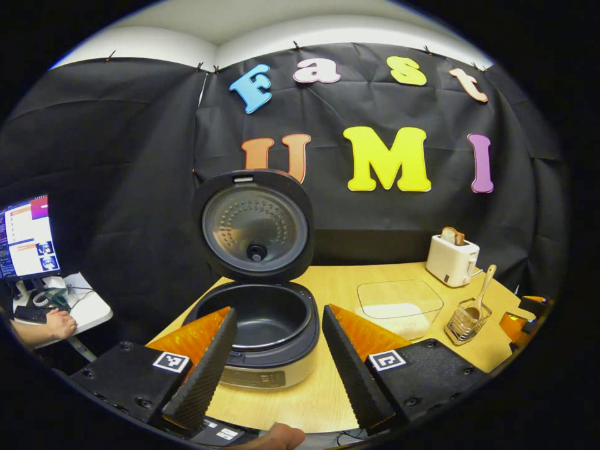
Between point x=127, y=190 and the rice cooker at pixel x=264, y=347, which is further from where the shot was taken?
point x=127, y=190
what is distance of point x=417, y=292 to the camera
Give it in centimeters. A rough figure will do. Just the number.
46
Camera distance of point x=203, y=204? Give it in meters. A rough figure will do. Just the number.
0.30
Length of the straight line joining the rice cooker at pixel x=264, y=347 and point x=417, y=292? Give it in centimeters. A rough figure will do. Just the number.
46
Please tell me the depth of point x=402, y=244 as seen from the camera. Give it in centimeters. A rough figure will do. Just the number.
73
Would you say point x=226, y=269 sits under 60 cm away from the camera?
yes
